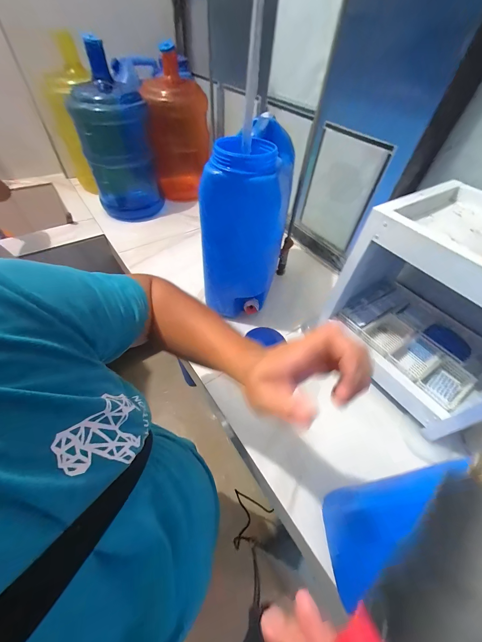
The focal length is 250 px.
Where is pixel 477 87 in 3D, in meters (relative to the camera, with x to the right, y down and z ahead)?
(0.455, -0.448, 0.481)

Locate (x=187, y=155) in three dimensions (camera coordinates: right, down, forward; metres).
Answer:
(-0.226, -0.708, 1.065)

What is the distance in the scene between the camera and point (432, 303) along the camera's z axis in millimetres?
687

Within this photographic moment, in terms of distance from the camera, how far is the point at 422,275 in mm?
682

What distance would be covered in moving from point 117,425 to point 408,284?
0.791m

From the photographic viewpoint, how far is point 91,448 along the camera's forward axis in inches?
8.45

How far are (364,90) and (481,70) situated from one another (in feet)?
2.926

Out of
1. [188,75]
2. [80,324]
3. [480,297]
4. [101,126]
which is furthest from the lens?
[188,75]

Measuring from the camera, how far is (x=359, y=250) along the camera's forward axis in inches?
19.50

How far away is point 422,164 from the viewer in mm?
589

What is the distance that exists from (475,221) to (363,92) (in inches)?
41.41

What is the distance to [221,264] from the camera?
24.39 inches

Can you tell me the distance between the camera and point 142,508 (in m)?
0.266

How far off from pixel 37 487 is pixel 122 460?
0.264 ft

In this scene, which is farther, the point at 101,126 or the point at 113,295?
the point at 101,126

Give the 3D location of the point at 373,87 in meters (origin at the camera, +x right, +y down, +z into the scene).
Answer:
(0.597, -1.056, 1.127)

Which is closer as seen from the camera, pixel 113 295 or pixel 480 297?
pixel 113 295

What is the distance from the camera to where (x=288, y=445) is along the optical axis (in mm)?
524

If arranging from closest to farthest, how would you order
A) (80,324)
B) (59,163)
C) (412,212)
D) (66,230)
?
(80,324) < (412,212) < (66,230) < (59,163)

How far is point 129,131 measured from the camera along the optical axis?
0.859 meters

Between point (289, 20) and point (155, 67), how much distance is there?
68.0cm

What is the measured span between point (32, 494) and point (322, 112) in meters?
1.563

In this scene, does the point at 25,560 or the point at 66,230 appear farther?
the point at 66,230
